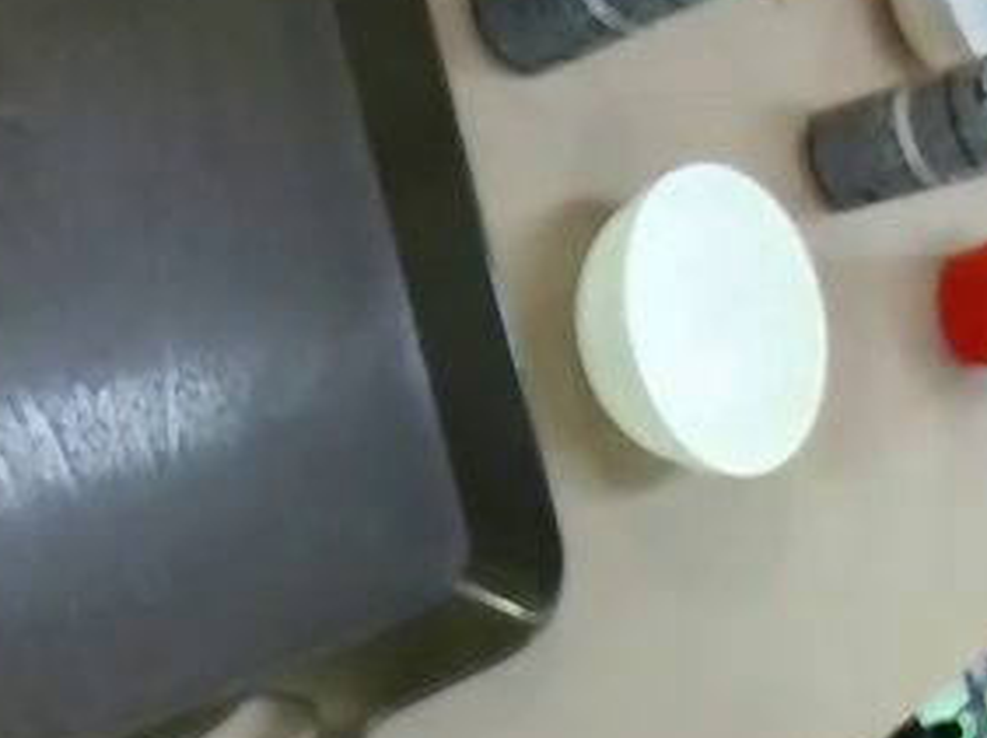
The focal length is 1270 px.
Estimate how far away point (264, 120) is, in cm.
39.5
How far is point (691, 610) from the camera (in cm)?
48.4
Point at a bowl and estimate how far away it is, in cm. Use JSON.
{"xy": [698, 292], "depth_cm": 44.7}
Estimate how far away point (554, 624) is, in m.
0.445
